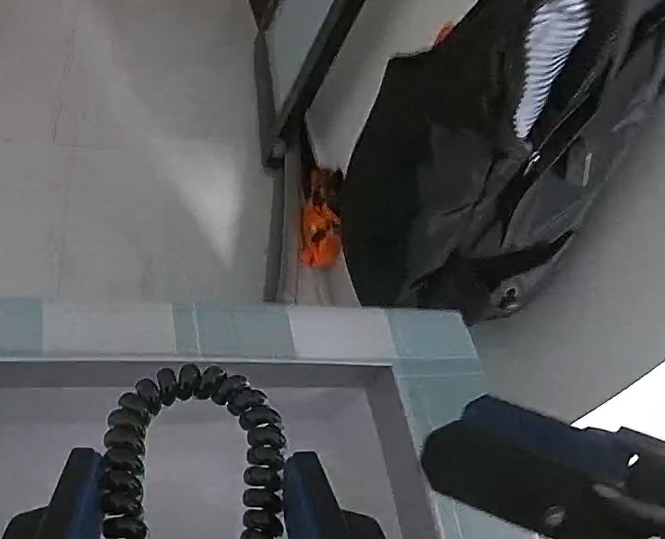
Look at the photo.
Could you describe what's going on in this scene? A gripper's dark jaws are at a ring of shiny black bead-like segments, above a shallow grey tray-like area on a surface with a pale and teal checked pattern. Beyond the edge there is a pale floor, a crumpled orange item and a large black fabric item with a zip. Another dark mechanical part reaches in from the right.
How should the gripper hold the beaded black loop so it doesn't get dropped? Gently but firmly, from both sides
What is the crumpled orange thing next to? It is next to the large black fabric item.
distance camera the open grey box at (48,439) Roughly 21.6 centimetres.
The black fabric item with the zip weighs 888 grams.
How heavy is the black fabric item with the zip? 888 grams
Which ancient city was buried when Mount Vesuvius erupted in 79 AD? The Roman city of Pompeii was buried by the eruption.
